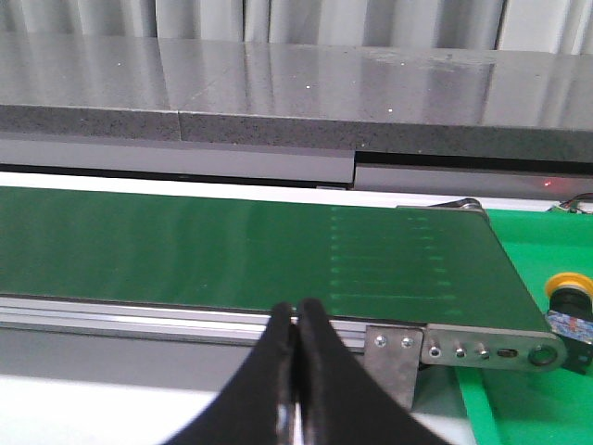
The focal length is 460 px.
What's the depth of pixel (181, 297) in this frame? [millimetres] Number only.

291

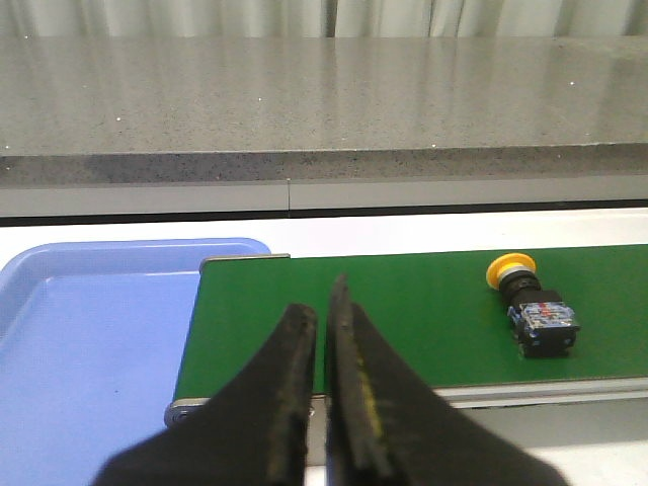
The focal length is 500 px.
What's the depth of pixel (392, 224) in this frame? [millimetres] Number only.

622

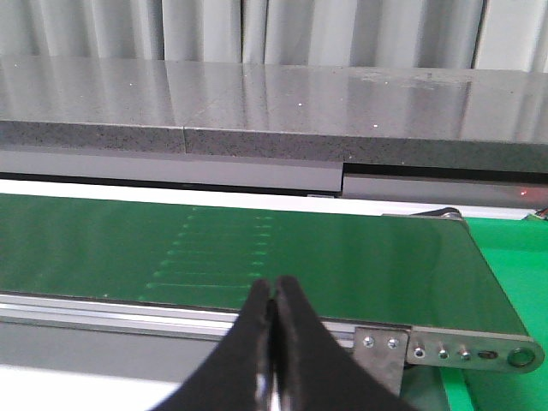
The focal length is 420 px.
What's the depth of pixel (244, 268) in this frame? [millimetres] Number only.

328

